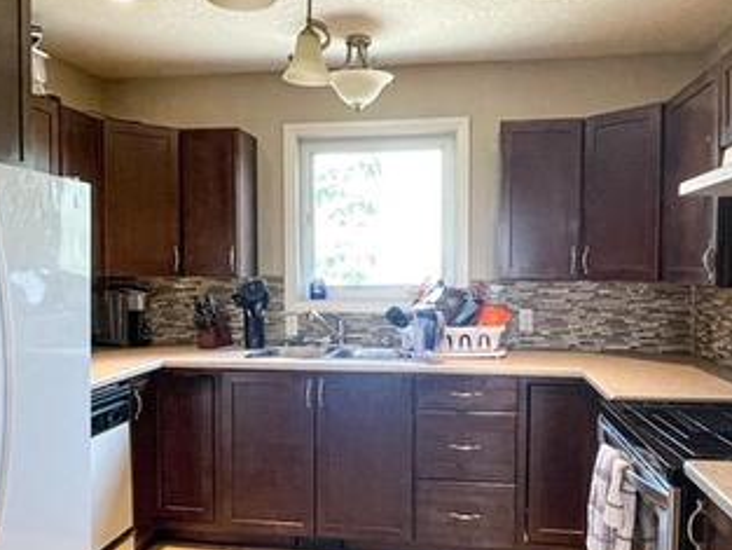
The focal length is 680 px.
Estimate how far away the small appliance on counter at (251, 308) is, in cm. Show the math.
Edge pixels: (247, 278), (263, 348)
Physical size ~ 38.0 cm
Apparent size = sqrt((263 - 247)**2 + (348 - 278)**2) = 72 px
Distance from the camera = focal length * physical size / apparent size = 680 * 38.0 / 72 = 358.9 cm
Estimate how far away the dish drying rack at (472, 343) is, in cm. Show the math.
Edge pixels: (440, 341), (505, 341)
Physical size ~ 31.3 cm
Apparent size = 505 - 440 = 65 px
Distance from the camera = focal length * physical size / apparent size = 680 * 31.3 / 65 = 327.4 cm
